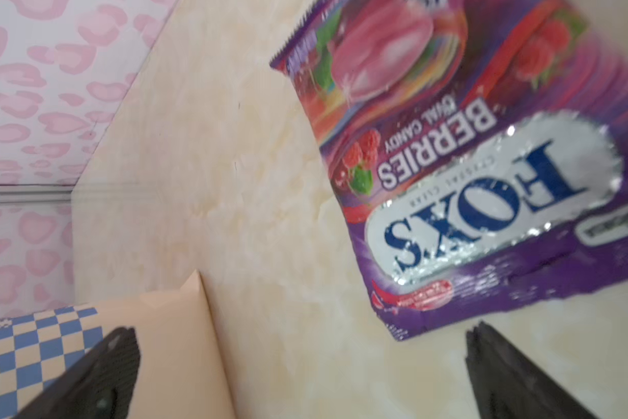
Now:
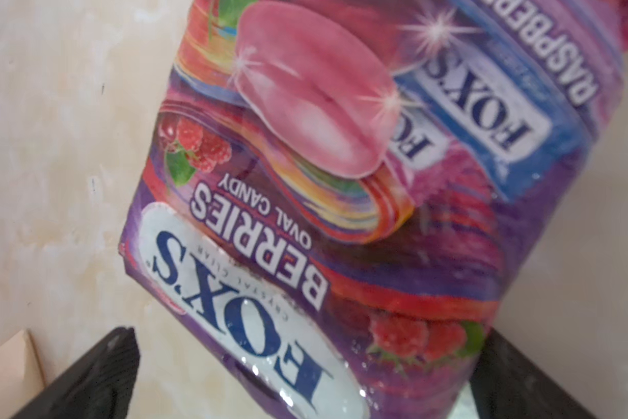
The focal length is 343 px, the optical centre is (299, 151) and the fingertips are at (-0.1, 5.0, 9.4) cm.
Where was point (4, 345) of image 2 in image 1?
[184, 284]
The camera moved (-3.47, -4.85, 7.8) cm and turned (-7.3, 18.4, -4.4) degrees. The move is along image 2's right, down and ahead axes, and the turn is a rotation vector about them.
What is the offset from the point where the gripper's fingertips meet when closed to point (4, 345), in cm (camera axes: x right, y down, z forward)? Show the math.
Same point in image 1: (184, 284)
Lens distortion: small
Corrected for the turn = (184, 284) rotated by (7.3, -18.4, 4.4) degrees = (40, 240)
Parallax in y = 240 - 345 = -105 px
Pixels from centre = 240 - 151 = 89 px
Depth = (focal length * move down - pixels from centre * move ahead) / parallax = (343 * (-4.85) - 89 * 7.8) / (-105) = (-1663.55 - 694.2) / (-105) = -2357.75 / (-105) = 22.5 cm
Right of the camera: about -19.5 cm
Down from the camera: about 12.0 cm
From the fingertips = (right, down, depth) - fingertips = (-19.5, 12.0, 22.5) - (-0.1, 5.0, 9.4) = (-19.4, 7.0, 13.1) cm
Between the fingers? no
